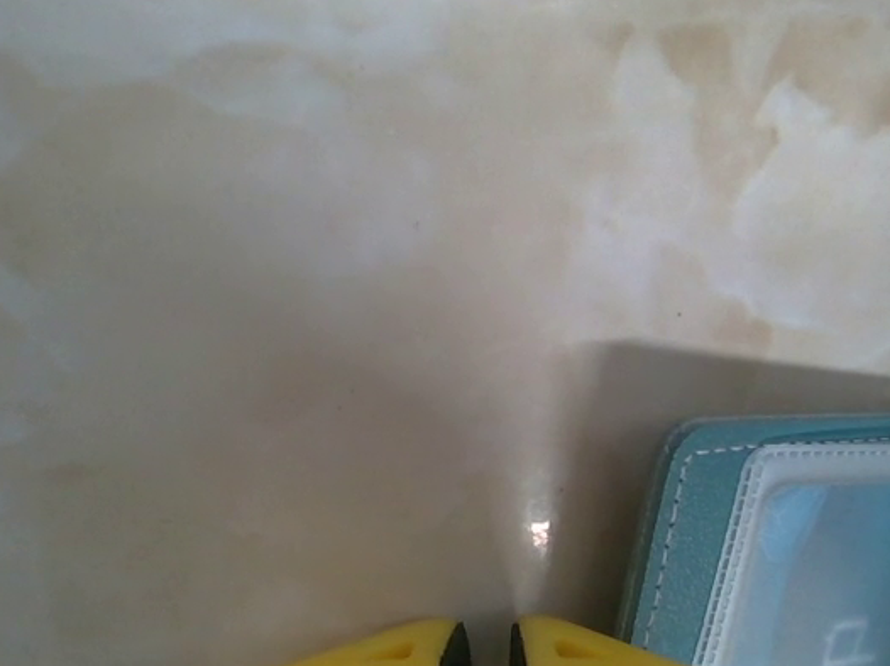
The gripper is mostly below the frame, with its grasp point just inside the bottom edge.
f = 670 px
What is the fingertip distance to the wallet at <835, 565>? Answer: Roughly 51 millimetres
